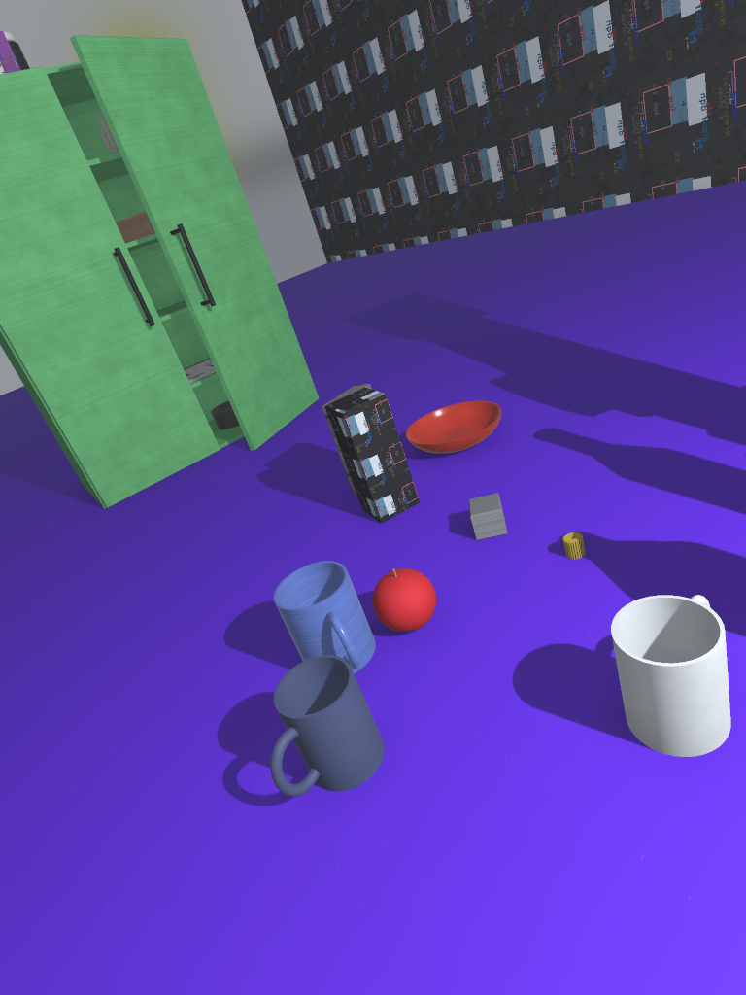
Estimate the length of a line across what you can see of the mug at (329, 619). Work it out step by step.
True size ≈ 8.1 cm
Opposite edges: (290, 635), (360, 607)
Size in pixels = √((360 - 290)² + (635 - 607)²) = 75 px
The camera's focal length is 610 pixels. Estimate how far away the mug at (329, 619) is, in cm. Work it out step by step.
Distance from the camera = focal length × true size / size in pixels = 610 × 8.1 / 75 = 65.9 cm
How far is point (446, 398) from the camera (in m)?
1.358
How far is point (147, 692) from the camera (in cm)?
75.9
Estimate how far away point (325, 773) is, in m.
0.535
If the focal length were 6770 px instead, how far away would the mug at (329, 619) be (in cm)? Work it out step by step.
Distance from the camera = focal length × true size / size in pixels = 6770 × 8.1 / 75 = 731.2 cm
